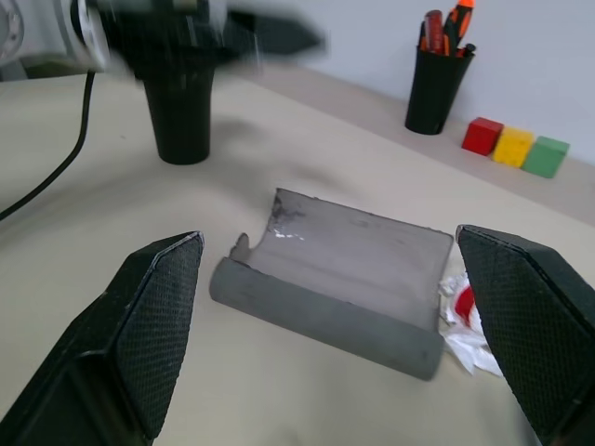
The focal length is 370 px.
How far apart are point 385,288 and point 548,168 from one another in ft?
1.143

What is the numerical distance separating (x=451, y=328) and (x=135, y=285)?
0.237 metres

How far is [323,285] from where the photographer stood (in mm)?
278

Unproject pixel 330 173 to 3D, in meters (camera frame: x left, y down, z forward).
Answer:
(-0.041, -0.058, 0.429)

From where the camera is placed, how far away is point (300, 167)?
1.419ft

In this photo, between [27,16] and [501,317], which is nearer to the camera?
[501,317]

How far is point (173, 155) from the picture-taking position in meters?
0.404

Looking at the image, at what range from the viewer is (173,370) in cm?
7.7

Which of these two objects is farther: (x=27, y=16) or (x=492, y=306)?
(x=27, y=16)

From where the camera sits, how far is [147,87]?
1.189ft

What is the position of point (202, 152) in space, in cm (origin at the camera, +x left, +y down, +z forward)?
(10.5, -8.0, 41.8)

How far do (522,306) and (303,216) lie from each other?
24.7 centimetres

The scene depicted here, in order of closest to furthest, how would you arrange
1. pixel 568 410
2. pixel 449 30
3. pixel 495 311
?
pixel 568 410
pixel 495 311
pixel 449 30

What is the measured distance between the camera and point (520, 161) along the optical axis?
0.496 metres

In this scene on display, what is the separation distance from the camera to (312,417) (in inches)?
7.77

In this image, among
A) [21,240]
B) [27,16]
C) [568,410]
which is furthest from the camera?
[21,240]

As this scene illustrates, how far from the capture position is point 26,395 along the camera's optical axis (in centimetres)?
5.2

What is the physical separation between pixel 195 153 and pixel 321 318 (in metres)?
0.259

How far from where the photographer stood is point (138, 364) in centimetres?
6.3

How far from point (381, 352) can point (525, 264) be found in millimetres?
171

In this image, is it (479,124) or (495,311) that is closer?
(495,311)

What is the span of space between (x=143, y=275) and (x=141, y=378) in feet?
0.060

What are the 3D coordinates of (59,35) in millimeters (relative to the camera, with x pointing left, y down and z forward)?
(148, -118, 228)
